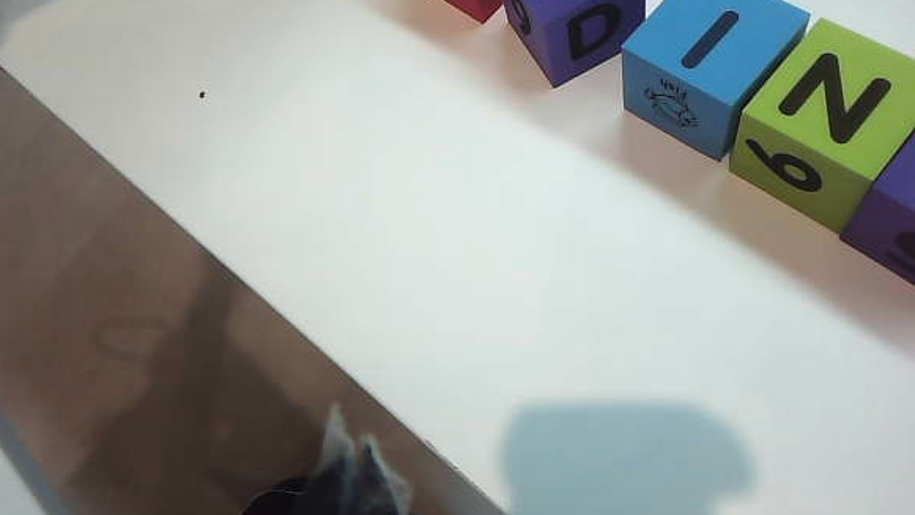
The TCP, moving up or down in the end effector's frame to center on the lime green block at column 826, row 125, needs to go 1.4 in down.
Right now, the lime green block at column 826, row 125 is 9.0 in from the gripper tips.
